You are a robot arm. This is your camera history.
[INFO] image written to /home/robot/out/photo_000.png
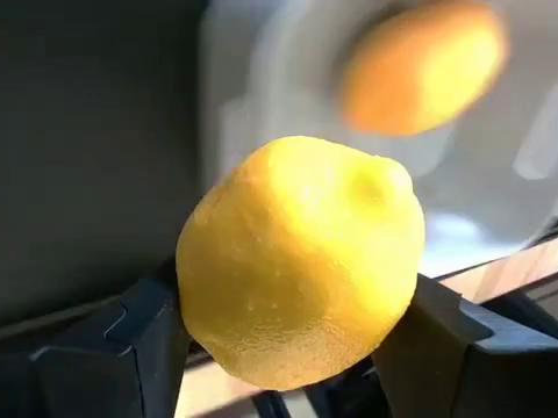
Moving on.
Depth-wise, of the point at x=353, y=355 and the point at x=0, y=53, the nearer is the point at x=353, y=355.
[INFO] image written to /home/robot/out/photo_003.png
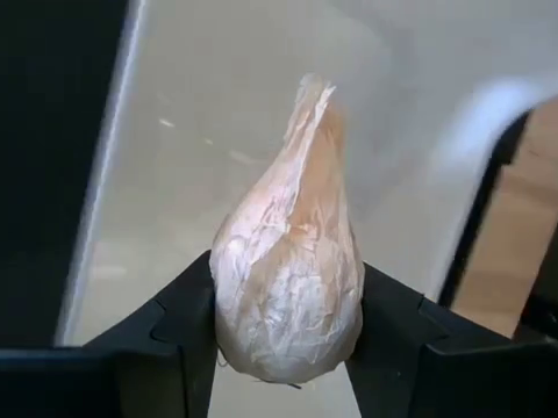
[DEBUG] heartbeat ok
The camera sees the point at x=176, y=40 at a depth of 155mm.
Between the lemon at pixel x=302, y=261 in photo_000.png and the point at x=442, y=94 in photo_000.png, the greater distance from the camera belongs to the point at x=442, y=94 in photo_000.png.
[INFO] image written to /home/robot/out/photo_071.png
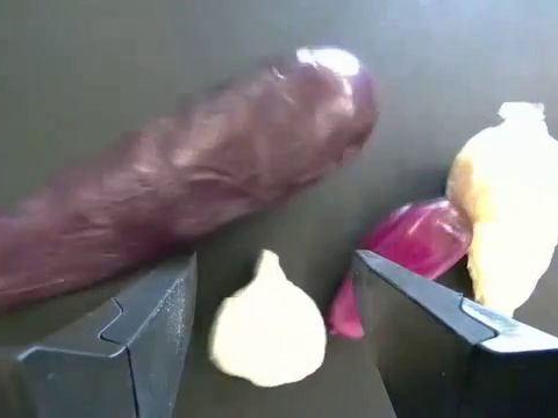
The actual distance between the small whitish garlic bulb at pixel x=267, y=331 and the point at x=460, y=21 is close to 155mm.
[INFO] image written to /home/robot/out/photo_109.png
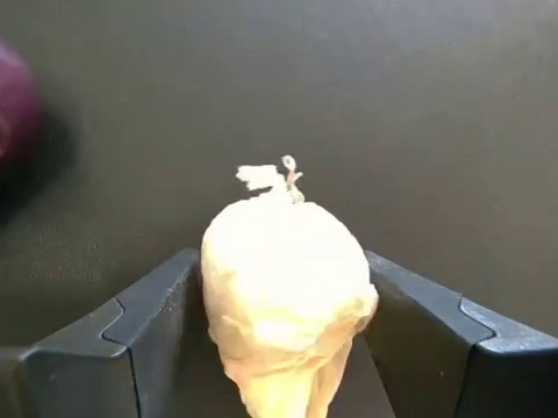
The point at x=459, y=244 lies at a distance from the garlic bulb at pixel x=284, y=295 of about 74mm.
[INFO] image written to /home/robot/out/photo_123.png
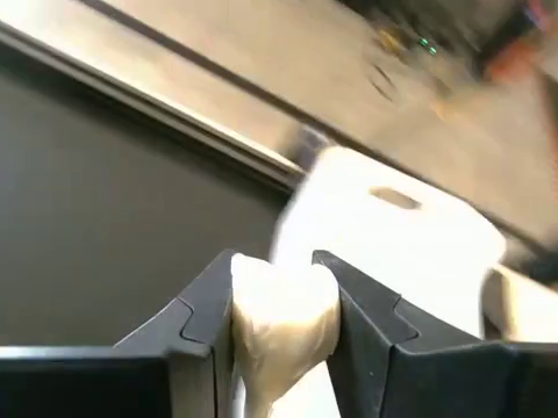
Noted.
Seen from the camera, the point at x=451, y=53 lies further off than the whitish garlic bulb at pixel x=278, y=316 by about 2533mm.
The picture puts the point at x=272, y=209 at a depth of 338mm.
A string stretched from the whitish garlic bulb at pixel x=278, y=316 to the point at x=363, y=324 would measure 19mm.
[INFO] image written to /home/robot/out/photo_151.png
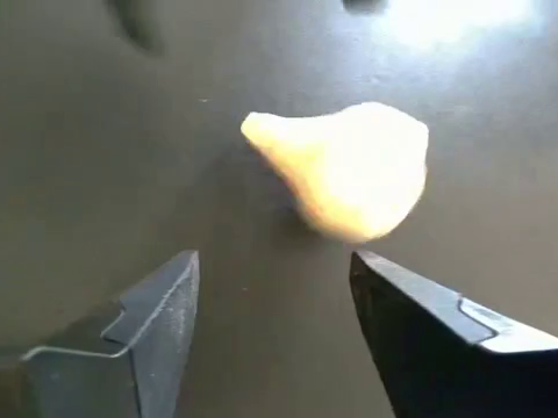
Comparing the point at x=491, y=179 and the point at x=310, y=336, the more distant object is the point at x=491, y=179.
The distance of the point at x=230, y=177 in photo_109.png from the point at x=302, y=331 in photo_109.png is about 52mm.
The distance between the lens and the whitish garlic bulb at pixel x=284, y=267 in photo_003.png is 77mm.
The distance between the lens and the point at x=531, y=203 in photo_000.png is 256mm.
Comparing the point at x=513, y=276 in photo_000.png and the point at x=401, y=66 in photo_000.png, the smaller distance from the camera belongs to the point at x=401, y=66 in photo_000.png.
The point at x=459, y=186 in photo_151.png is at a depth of 178mm.
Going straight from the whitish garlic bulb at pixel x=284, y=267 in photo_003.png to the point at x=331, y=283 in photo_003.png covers 10mm.
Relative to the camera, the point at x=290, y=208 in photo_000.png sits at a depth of 70mm.
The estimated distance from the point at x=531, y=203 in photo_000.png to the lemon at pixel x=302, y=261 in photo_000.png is 244mm.
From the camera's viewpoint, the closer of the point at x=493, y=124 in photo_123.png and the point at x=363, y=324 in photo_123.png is the point at x=363, y=324 in photo_123.png.
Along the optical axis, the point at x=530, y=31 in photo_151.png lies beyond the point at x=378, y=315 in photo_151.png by 138mm.
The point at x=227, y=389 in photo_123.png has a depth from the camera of 80mm.
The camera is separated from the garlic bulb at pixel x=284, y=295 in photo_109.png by 84mm.
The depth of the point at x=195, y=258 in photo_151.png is 101mm.
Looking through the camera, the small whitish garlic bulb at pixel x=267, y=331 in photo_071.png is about 113mm away.
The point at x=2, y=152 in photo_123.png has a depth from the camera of 267mm.
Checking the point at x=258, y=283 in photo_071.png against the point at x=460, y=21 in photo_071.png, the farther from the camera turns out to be the point at x=460, y=21 in photo_071.png.
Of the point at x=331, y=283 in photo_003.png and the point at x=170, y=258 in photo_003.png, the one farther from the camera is the point at x=170, y=258 in photo_003.png.
